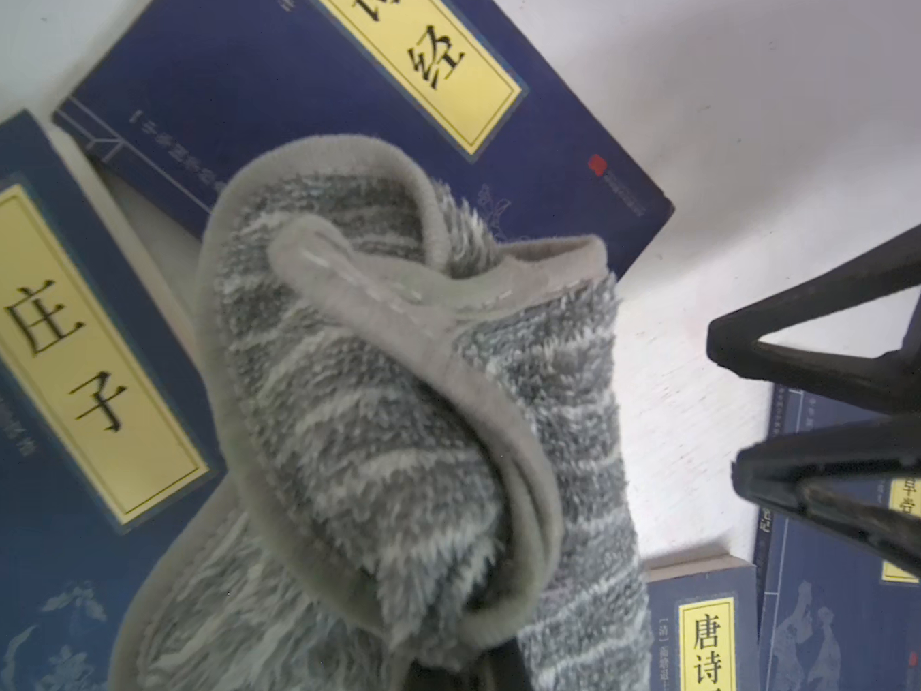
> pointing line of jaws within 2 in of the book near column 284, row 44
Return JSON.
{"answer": false}
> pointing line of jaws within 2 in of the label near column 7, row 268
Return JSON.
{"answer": false}
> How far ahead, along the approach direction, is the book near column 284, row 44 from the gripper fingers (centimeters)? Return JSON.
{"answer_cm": 12.5}
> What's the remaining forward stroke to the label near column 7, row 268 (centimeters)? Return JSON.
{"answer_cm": 6.1}
